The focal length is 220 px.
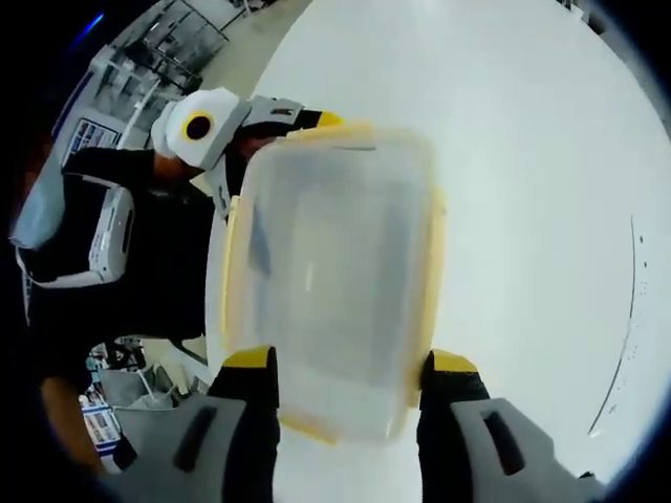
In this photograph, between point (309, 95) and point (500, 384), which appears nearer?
point (500, 384)

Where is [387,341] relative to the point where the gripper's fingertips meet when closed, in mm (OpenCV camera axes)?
(23, 17, 49)

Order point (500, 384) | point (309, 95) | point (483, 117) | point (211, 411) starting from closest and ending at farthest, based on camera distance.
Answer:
point (211, 411) → point (500, 384) → point (483, 117) → point (309, 95)

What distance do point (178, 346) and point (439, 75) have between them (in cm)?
74.7

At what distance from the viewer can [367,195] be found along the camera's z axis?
7.68 inches

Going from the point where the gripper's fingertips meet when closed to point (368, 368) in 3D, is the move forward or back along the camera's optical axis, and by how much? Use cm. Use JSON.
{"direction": "forward", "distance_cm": 5.1}

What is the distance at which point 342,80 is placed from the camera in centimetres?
22.0

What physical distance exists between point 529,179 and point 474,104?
0.10 metres

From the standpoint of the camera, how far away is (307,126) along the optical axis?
155 millimetres

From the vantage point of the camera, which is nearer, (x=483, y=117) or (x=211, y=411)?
(x=211, y=411)

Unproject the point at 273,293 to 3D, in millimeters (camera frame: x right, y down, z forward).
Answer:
(-76, 40, 218)

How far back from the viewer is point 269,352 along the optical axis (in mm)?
99

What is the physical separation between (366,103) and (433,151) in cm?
9.8

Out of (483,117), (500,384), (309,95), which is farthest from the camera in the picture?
(309,95)

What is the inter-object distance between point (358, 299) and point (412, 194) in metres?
0.10

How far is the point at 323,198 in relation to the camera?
0.686ft

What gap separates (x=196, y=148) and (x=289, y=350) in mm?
217

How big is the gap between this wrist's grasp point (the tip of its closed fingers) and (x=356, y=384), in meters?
0.08

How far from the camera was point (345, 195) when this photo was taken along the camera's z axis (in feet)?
0.66

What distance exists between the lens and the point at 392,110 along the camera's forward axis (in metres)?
0.20

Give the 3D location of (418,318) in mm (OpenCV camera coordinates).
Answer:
(59, 51, 169)

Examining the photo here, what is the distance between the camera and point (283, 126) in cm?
16.1

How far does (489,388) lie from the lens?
14.0 cm

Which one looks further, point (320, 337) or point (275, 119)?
point (320, 337)

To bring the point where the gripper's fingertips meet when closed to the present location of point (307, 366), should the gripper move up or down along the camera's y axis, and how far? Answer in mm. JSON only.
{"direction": "down", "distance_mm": 54}

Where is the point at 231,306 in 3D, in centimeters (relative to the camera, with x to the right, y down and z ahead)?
(-8.7, 3.9, 14.9)

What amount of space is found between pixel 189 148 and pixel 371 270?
0.20m
